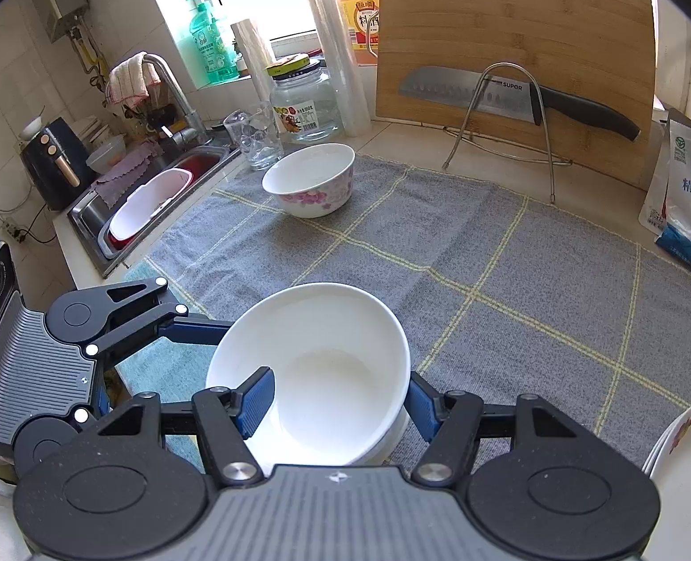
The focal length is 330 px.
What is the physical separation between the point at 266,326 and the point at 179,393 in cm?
16.9

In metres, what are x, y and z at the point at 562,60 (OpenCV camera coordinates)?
(0.235, -0.243, 0.239)

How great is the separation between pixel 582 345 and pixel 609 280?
84mm

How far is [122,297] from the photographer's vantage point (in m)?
0.172

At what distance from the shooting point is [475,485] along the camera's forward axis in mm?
48

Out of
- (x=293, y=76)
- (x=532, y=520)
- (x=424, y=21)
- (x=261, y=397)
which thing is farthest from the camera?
(x=293, y=76)

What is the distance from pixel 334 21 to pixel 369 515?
523 millimetres

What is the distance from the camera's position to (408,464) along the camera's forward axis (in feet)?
0.644

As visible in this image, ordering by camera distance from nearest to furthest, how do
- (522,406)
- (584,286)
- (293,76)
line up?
(522,406) < (584,286) < (293,76)

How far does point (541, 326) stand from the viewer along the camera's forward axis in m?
0.236

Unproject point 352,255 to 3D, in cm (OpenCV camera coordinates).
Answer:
(0.7, -2.5, 33.1)

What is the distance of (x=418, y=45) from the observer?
333mm

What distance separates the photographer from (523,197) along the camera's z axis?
1.093 feet

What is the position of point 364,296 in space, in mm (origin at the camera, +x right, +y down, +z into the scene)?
(9, 8, 162)

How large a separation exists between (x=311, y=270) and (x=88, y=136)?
1382 millimetres

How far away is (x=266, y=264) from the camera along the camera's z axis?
1.151ft

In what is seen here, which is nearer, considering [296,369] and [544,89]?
[296,369]

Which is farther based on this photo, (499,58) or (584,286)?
(499,58)

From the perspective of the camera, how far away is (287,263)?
1.138ft

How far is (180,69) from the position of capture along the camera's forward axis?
71.0 centimetres

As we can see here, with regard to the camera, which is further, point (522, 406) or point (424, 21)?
point (424, 21)

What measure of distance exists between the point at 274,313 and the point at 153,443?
0.392 ft

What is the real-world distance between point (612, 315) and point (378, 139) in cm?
41.1
